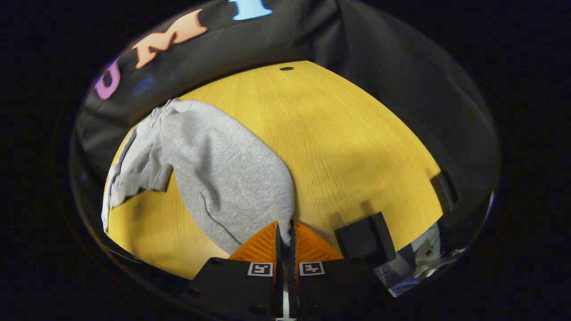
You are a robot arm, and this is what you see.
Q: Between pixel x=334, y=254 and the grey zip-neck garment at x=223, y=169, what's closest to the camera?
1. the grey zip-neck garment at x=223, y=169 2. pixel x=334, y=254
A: 2
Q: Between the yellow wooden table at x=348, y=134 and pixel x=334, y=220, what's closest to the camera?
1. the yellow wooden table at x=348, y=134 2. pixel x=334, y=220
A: 2
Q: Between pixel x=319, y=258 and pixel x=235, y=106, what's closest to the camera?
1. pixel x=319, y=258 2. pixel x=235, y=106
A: 1
